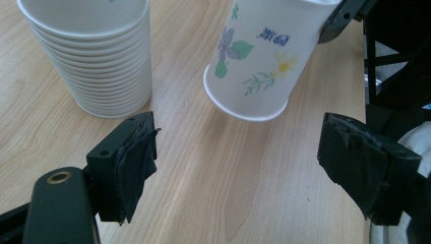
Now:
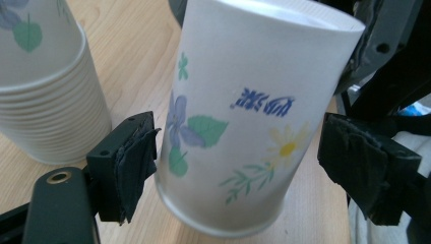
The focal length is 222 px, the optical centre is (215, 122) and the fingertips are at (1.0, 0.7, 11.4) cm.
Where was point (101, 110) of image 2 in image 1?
[148, 70]
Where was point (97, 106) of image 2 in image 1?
[146, 65]
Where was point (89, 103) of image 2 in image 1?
[142, 61]
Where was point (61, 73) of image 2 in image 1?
[125, 29]
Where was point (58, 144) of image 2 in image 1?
[110, 97]
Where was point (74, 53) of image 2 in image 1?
[139, 12]
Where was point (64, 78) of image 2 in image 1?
[127, 34]
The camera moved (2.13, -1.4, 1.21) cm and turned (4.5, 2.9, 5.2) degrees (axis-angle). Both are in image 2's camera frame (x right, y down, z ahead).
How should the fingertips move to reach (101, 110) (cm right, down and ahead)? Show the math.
In image 1: (148, 70)
Lens distortion: small
Corrected for the turn = (148, 70) rotated by (-4.5, -2.9, -5.2) degrees = (133, 94)
Shift in x = 133 - 101 = 32 px
Pixels from centre = 133 - 215 = -82 px
Depth = (focal length · move right - pixels from centre · move ahead) / shift = (222 · 2.13 - (-82) · 1.21) / 32 = (472.86 - (-99.22)) / 32 = 572.08 / 32 = 17.9 cm
Right of the camera = (x - centre x) · depth / focal length = (101 - 215) · 17.9 / 222 = -9.2 cm
Down from the camera = (y - centre y) · depth / focal length = (110 - 122) · 17.9 / 222 = -1.0 cm
Offset = (right, down, depth) - fingertips = (-9.2, -1.0, 17.9) - (1.0, 0.7, 11.4) = (-10.2, -1.7, 6.5) cm
Between the fingers? no
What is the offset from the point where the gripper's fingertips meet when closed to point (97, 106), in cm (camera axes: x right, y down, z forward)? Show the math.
In image 1: (146, 65)
Lens distortion: small
Corrected for the turn = (146, 65) rotated by (-4.5, -2.9, -5.2) degrees = (131, 89)
Shift in x = 131 - 97 = 34 px
Pixels from centre = 131 - 215 = -84 px
Depth = (focal length · move right - pixels from centre · move ahead) / shift = (222 · 2.13 - (-84) · 1.21) / 34 = (472.86 - (-101.64)) / 34 = 574.5 / 34 = 16.9 cm
Right of the camera = (x - centre x) · depth / focal length = (97 - 215) · 16.9 / 222 = -9.0 cm
Down from the camera = (y - centre y) · depth / focal length = (106 - 122) · 16.9 / 222 = -1.2 cm
Offset = (right, down, depth) - fingertips = (-9.0, -1.2, 16.9) - (1.0, 0.7, 11.4) = (-10.0, -1.9, 5.5) cm
Between the fingers? no
